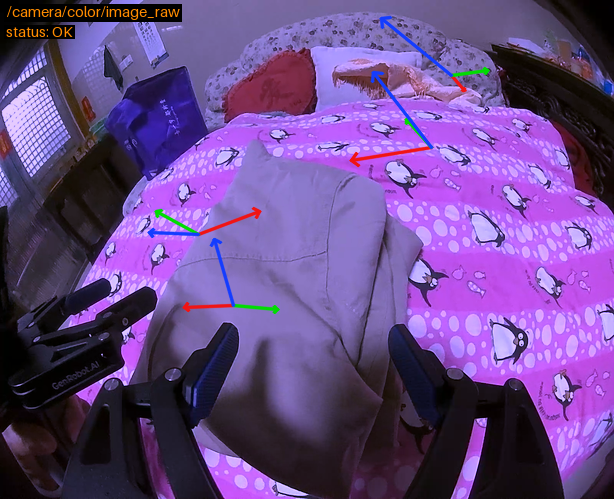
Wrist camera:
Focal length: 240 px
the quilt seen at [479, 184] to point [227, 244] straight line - 0.323 m
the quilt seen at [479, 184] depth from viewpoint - 0.250 m
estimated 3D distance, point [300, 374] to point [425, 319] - 0.133 m
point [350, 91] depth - 0.601 m
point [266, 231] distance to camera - 0.207 m
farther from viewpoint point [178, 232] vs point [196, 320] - point [178, 232]
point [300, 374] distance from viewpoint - 0.119 m
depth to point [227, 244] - 0.204 m
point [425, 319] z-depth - 0.194 m
